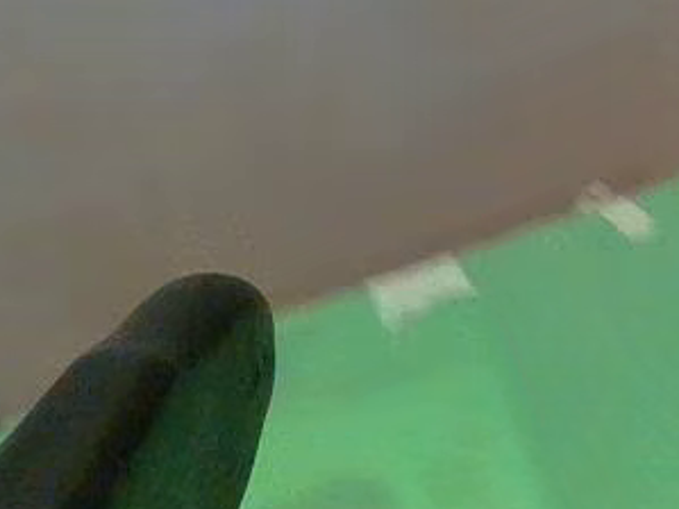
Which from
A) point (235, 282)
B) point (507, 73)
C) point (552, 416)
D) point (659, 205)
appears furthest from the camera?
point (507, 73)

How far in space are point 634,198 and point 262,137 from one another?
18.50 inches

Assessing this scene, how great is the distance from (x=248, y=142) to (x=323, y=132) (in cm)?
6.7

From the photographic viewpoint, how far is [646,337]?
0.366 m

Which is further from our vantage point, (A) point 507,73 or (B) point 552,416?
(A) point 507,73

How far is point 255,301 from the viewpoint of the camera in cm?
10.3

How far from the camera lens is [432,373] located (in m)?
0.382

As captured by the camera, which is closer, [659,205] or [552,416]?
[552,416]

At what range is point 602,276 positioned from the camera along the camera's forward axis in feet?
1.327

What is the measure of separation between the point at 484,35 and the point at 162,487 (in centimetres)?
81.2

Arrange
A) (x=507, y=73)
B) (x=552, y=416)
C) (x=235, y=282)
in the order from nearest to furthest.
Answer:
1. (x=235, y=282)
2. (x=552, y=416)
3. (x=507, y=73)

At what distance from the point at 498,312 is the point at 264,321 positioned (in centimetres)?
30.8

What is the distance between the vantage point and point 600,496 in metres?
0.310

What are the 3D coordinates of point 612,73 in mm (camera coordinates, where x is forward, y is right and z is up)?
(889, 268, 179)

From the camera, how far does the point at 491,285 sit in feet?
1.369

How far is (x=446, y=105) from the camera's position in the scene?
34.35 inches

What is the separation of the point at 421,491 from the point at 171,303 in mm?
258

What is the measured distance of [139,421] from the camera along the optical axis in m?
0.074

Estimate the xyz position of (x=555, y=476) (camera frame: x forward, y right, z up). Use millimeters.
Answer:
(323, 76, -79)

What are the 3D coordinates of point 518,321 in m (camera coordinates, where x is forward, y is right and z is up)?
(0.395, 0.077, -0.029)

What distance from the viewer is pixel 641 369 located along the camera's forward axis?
0.352 meters

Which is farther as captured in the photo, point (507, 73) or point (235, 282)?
point (507, 73)

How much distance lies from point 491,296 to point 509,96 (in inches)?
19.95
